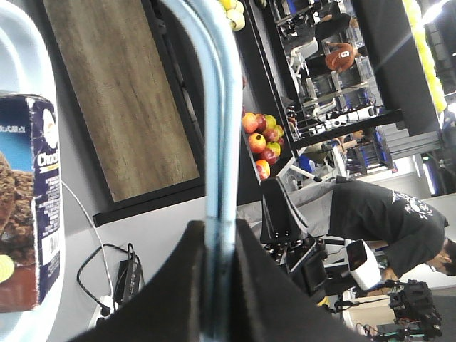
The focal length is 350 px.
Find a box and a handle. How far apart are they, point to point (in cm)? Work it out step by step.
Box: pixel (29, 133), depth ≈ 19.2 cm
Handle: pixel (203, 19), depth ≈ 8.9 cm
Offset in the image plane ≈ 10.1 cm
Depth offset = 19.2 − 8.9 = 10.3 cm
Total distance = √(offset in the image plane² + depth offset²) = √(10.1² + 10.3²) = 14.4 cm
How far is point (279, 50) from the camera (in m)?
2.40
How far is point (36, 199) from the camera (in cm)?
19.8
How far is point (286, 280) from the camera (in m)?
0.08
